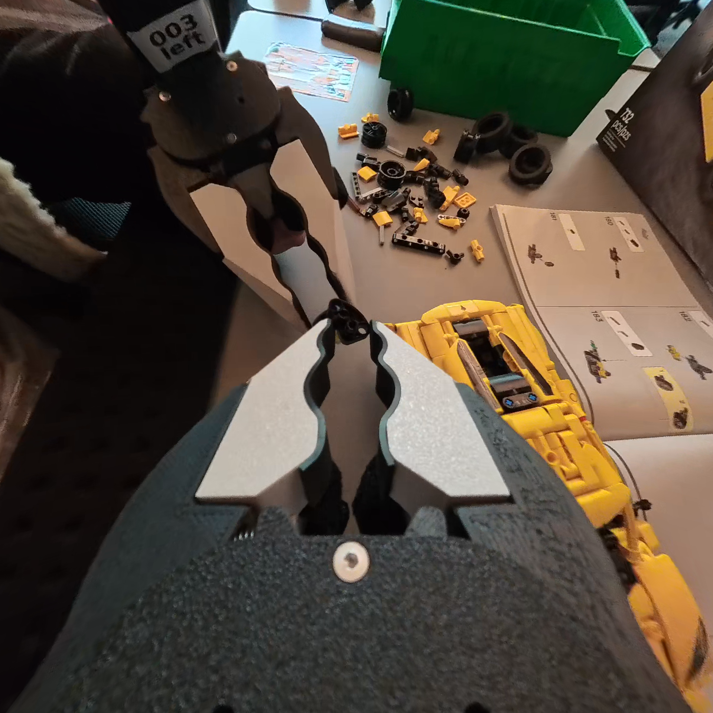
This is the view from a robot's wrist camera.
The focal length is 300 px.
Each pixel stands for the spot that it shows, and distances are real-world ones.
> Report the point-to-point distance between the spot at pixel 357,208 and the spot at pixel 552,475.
About 31.3 cm
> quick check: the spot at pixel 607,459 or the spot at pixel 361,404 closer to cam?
The spot at pixel 607,459
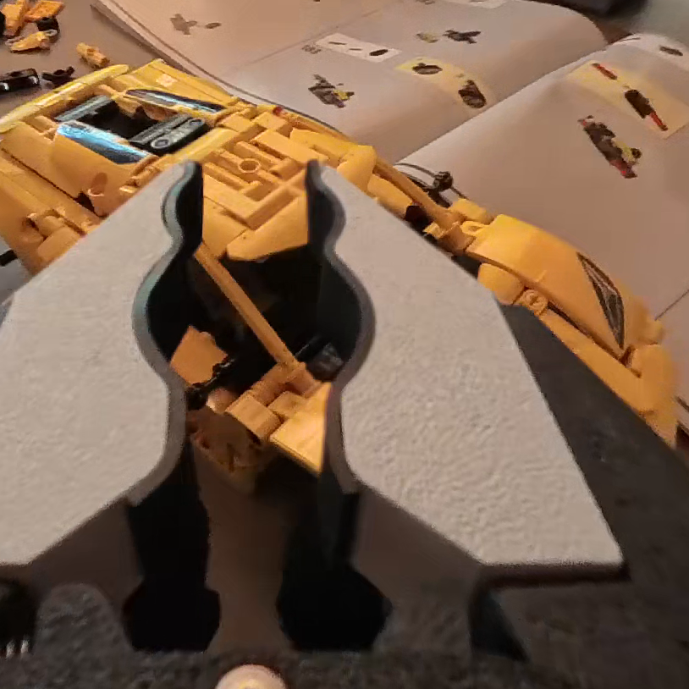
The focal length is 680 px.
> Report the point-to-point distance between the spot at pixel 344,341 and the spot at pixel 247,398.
About 8.6 cm
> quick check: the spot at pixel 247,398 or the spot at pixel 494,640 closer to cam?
The spot at pixel 494,640
